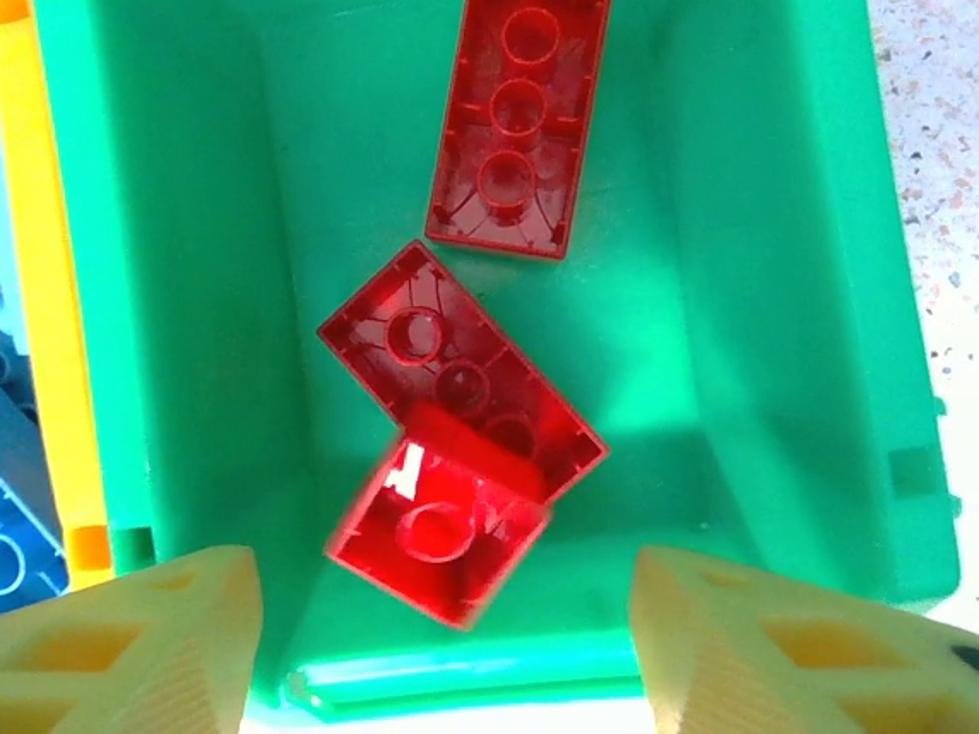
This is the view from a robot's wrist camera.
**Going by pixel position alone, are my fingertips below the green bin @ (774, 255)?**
Yes

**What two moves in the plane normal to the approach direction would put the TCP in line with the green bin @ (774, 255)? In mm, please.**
Right by 54 millimetres, then up by 35 millimetres

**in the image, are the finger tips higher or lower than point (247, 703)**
Higher

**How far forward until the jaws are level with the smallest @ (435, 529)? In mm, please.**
Approximately 39 millimetres

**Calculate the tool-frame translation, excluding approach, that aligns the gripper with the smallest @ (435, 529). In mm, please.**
Left by 1 millimetre, then down by 27 millimetres

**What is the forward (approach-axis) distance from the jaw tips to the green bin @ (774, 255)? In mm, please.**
Approximately 35 millimetres

